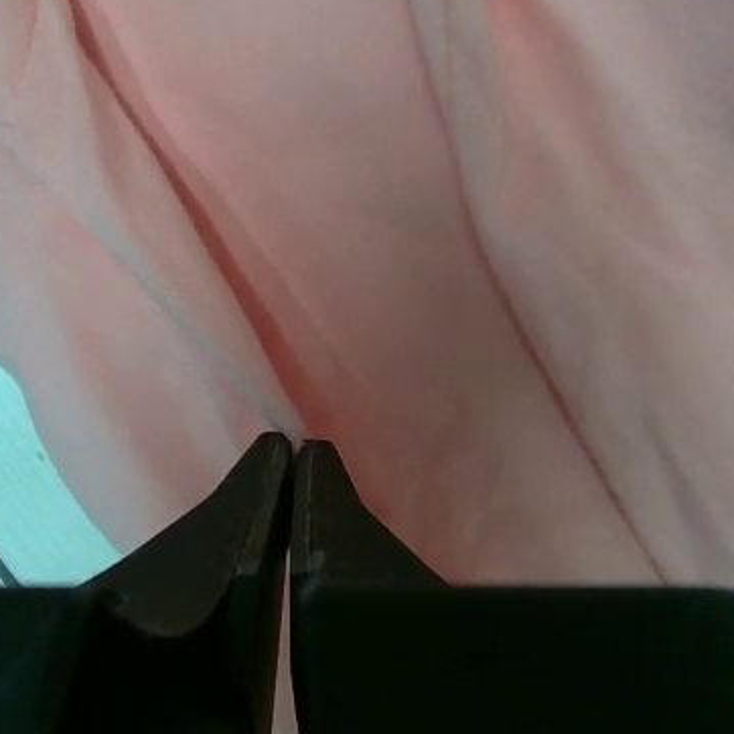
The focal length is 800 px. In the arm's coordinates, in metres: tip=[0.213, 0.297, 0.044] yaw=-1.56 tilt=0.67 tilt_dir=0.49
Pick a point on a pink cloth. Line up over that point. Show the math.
Pink cloth: at (550, 189)
Where the gripper would land: (342, 412)
Error right in the picture: about 0.041 m
Error up in the picture: about 0.050 m
Picture right, in the arm's axes = (cos(yaw), sin(yaw)) = (cos(-1.56), sin(-1.56)) = (0.011, -1.000)
Picture up, in the arm's axes = (-sin(yaw), cos(yaw)) = (1.000, 0.011)
Move = error right * picture right + error up * picture up = 0.041 * (0.011, -1.000) + 0.050 * (1.000, 0.011) = (0.050, -0.040) m
Goal = tip + move = (0.213, 0.297) + (0.050, -0.040) = (0.263, 0.257) m
Distance to move = sqrt(0.050^2 + (-0.040)^2) = 0.064 m
Lined up already (within 0.02 m)? 0.064 >= 0.02, so no
